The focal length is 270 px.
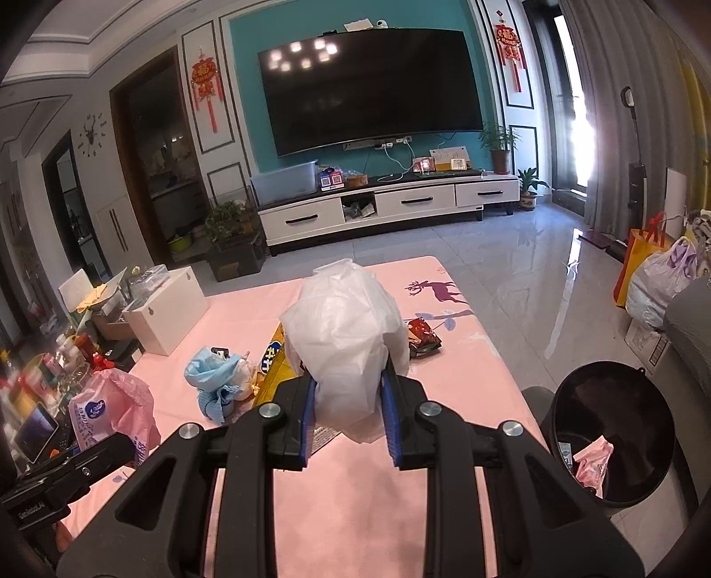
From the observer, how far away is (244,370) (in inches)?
13.38

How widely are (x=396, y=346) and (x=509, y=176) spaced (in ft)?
7.447

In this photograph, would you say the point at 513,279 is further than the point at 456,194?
No

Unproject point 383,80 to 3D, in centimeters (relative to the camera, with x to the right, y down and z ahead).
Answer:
(22.6, -154.3, 159.1)

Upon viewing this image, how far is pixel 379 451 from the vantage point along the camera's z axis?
255 mm

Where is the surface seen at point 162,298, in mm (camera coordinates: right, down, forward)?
(-387, 19, 461)

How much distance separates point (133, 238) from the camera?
216.4 centimetres

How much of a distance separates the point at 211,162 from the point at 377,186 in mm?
1380

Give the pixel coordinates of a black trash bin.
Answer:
(622, 427)

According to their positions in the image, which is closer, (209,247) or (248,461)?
(248,461)

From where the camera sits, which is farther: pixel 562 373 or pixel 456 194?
pixel 456 194

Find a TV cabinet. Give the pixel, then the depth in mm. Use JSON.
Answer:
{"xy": [387, 209], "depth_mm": 1868}

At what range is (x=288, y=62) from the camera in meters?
1.476

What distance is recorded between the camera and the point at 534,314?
940 millimetres

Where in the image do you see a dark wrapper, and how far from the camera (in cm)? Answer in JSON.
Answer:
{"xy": [422, 338], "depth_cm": 36.4}

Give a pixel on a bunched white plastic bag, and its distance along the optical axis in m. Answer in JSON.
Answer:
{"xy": [347, 338], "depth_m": 0.092}

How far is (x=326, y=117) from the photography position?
172.9 centimetres

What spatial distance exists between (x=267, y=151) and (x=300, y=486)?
217.0cm

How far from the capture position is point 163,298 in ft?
1.519

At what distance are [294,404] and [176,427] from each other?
1.224 ft

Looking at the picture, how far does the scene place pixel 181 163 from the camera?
243.1 cm
